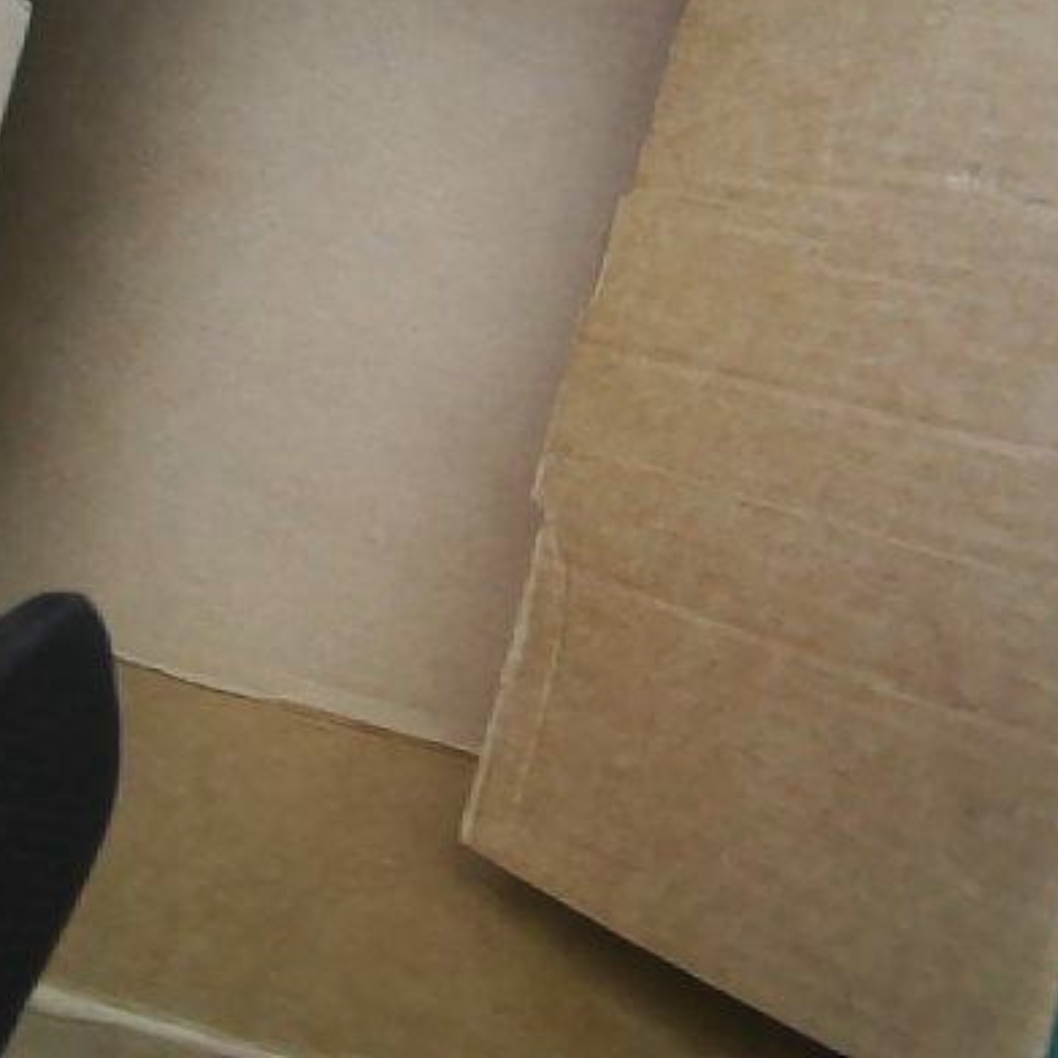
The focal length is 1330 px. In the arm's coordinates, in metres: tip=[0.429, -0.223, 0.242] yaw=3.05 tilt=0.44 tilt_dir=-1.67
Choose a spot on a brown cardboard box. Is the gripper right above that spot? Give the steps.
Brown cardboard box: pixel (236, 380)
Spot straight below the gripper: (606, 558)
Offset right in the picture: about -0.081 m
Offset up in the picture: about 0.037 m
Picture right, in the arm's axes = (cos(yaw), sin(yaw)) = (cos(3.05), sin(3.05)) = (-0.996, 0.091)
Picture up, in the arm's axes = (-sin(yaw), cos(yaw)) = (-0.091, -0.996)
Move = offset right * picture right + offset up * picture up = -0.081 * (-0.996, 0.091) + 0.037 * (-0.091, -0.996) = (0.077, -0.044) m
Target = tip + move = (0.429, -0.223) + (0.077, -0.044) = (0.506, -0.267) m
Length of the move = sqrt(0.077^2 + (-0.044)^2) = 0.089 m
Lined up (within 0.02 m)? 0.089 >= 0.02, so no
